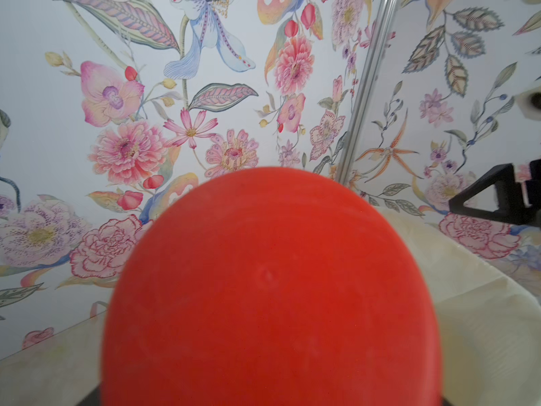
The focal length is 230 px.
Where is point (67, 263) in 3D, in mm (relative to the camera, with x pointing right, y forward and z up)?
(-376, 413, -105)

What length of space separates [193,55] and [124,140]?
0.603 feet

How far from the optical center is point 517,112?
1.706 feet

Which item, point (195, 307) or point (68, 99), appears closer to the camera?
point (195, 307)

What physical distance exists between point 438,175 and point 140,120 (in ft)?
2.509

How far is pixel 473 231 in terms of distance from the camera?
63.8 centimetres

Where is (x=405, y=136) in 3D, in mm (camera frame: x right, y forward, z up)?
(414, 704, 192)

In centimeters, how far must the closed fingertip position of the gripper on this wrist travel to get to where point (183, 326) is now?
6.5

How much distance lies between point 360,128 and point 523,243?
0.505 m

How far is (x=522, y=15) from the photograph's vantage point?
0.478 metres

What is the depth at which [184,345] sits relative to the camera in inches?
1.49

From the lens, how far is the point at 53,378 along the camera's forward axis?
39.9cm

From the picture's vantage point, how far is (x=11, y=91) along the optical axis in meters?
0.283

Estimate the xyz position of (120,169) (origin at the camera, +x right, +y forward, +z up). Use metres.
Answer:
(-0.270, 0.401, 0.056)

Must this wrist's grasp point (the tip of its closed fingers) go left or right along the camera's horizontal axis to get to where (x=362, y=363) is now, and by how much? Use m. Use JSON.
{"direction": "right", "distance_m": 0.018}

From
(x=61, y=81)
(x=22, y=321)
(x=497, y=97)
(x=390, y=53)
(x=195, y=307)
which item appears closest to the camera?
(x=195, y=307)

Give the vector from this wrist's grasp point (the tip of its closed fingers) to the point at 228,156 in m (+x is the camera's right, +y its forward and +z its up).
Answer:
(-0.099, 0.437, 0.153)

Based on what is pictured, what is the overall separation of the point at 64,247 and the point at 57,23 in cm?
32.7

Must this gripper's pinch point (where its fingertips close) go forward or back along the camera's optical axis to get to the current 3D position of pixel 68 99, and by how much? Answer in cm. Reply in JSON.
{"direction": "forward", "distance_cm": 22.3}

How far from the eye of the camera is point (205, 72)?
1.387 ft

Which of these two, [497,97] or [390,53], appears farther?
[390,53]

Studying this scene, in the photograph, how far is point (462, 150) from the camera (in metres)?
0.611

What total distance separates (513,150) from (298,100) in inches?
20.21

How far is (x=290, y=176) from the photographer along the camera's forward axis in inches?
2.59

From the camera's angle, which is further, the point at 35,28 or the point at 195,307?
the point at 35,28

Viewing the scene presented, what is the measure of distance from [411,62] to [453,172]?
0.310 m

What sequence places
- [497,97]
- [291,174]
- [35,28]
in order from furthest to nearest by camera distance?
[497,97] > [35,28] > [291,174]
